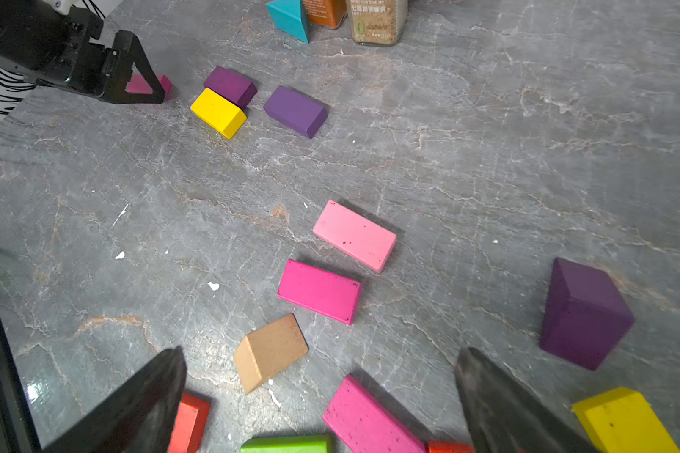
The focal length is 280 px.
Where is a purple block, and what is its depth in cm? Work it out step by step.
Position in the image: (589, 316)
Edge pixels: (572, 362), (600, 270)
Size in the image = √((600 - 572)² + (362 - 270)²) = 96 px
Physical size ≈ 5.7 cm
Distance = focal length × physical size / size in the image = 280 × 5.7 / 96 = 16.6 cm
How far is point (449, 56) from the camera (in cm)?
27.0
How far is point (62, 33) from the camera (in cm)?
25.3
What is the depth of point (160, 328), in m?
0.250
